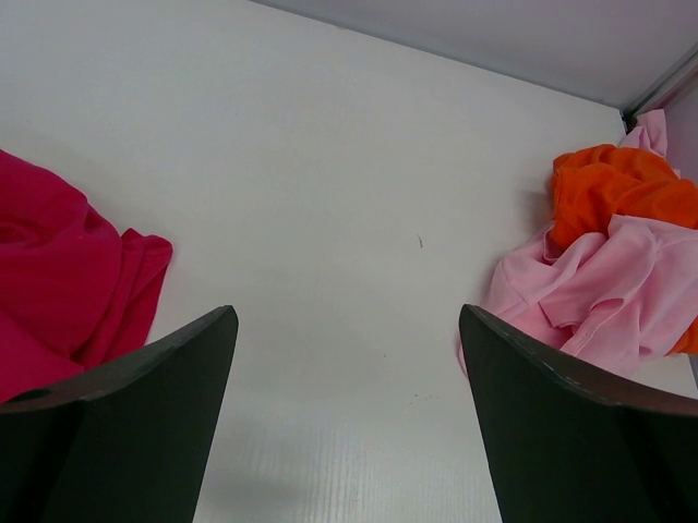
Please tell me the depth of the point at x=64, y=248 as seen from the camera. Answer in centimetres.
26.9 centimeters

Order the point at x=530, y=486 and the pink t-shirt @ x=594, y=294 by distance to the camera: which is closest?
the point at x=530, y=486

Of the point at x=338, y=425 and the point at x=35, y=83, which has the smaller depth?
the point at x=338, y=425

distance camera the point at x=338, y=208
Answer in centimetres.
40.3 centimeters

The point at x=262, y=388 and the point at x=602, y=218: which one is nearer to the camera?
the point at x=262, y=388

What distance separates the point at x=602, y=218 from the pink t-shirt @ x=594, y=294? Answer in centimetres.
8.1 centimeters

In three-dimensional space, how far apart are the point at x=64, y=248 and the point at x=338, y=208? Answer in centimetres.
22.2 centimeters

